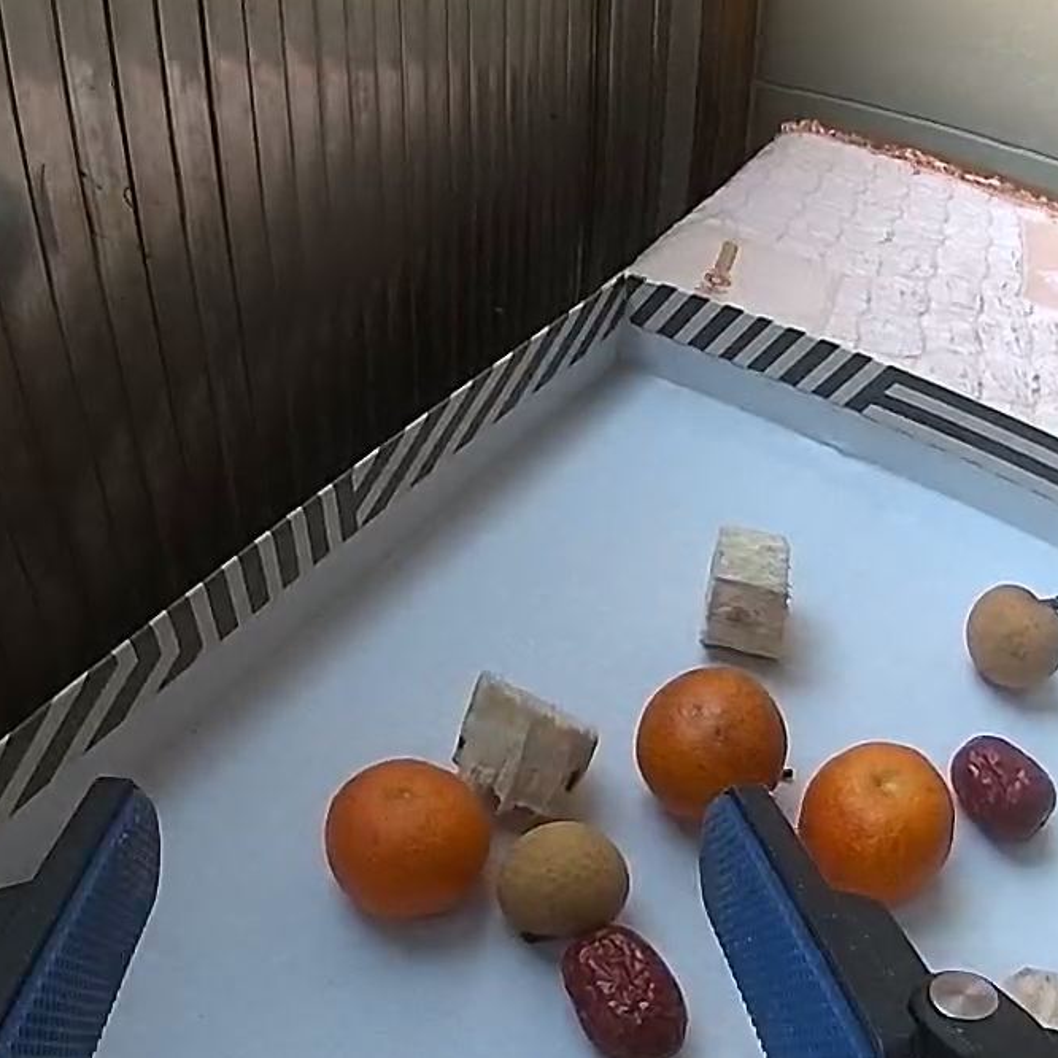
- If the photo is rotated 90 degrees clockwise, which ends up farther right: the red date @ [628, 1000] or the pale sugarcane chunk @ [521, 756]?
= the pale sugarcane chunk
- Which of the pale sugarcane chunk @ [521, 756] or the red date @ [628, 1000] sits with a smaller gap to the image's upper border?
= the pale sugarcane chunk
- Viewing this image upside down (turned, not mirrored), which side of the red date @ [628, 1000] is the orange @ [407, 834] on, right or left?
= right
